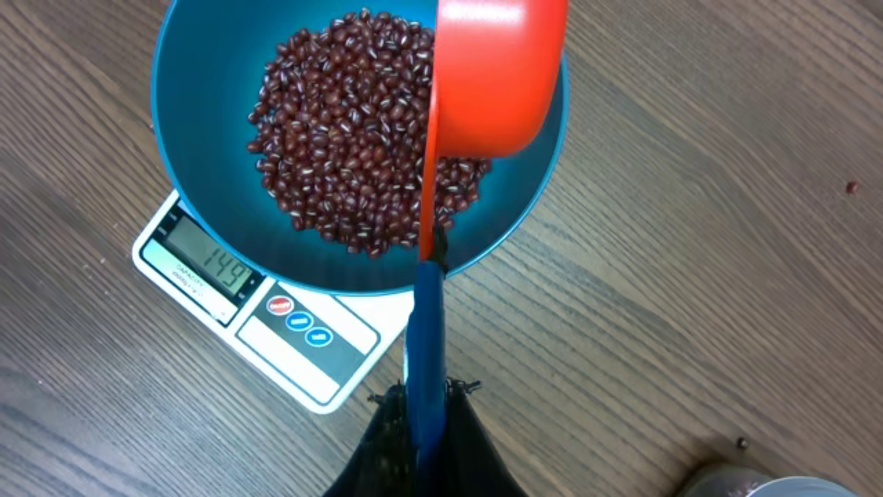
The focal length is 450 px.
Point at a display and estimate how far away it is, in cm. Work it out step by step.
Position in the image: (188, 240)
Endpoints: (174, 229), (242, 285)
Size in pixels = sqrt((242 - 174)^2 + (285 - 229)^2) = 88 px
Physical size: about 5.0 cm
Distance = focal length * physical size / size in pixels = 450 * 5.0 / 88 = 25.6 cm
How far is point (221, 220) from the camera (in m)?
0.181
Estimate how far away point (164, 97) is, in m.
0.179
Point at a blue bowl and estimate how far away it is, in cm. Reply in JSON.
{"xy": [222, 35], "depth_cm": 20.2}
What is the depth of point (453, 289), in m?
0.276
